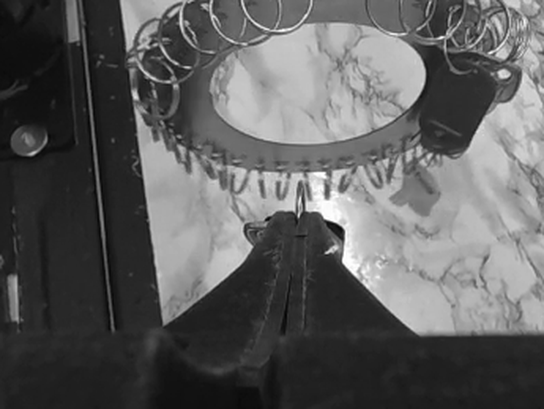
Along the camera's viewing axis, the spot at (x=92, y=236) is 493 millimeters out.
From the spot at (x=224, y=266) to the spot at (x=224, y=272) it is 5 millimeters.
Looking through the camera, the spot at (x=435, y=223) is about 477 millimeters away.
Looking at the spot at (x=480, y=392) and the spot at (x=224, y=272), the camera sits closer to the spot at (x=480, y=392).
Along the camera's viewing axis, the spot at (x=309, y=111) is 524 millimeters out.
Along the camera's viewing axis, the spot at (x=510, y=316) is 445 millimeters out.
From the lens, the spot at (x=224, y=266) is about 476 millimeters away.
